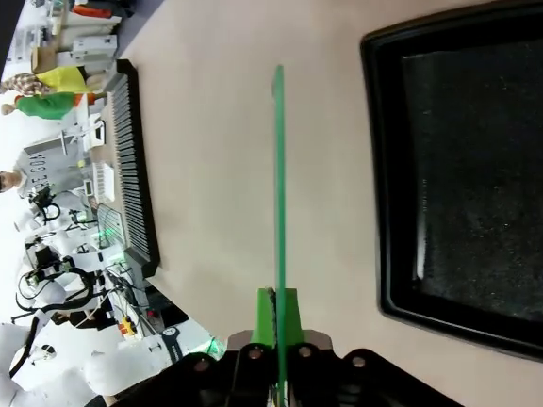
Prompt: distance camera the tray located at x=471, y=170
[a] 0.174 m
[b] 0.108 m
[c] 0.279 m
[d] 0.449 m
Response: a

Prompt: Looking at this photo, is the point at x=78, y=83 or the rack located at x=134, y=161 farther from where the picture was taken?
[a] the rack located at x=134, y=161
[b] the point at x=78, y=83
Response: b

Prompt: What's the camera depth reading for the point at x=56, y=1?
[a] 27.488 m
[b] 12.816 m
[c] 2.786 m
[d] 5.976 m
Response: c

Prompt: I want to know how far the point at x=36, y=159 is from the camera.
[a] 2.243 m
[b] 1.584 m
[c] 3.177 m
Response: a

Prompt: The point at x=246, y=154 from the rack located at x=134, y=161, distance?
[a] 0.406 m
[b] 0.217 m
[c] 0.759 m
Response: a

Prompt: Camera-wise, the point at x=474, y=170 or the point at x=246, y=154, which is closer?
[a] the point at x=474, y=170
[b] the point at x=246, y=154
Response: a

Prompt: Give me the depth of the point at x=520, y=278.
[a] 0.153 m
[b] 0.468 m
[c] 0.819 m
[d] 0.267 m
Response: a

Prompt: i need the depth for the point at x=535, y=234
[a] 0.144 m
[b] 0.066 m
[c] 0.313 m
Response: a

